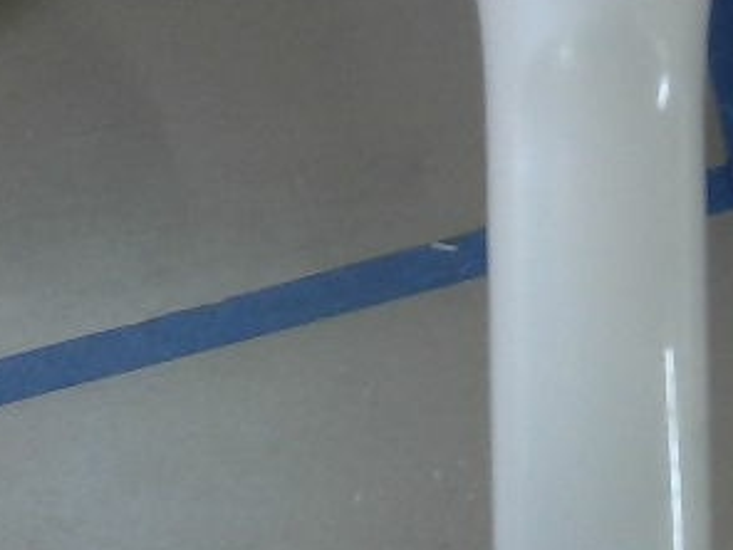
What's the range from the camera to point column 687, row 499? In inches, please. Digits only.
4.5

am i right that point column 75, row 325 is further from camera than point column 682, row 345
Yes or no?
yes

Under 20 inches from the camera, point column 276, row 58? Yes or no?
yes

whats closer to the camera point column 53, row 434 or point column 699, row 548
point column 699, row 548

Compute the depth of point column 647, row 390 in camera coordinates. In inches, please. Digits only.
4.5

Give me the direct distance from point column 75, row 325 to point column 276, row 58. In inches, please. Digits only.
2.8

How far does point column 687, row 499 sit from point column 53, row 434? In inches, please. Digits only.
6.9

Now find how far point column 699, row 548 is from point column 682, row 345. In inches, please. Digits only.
0.9

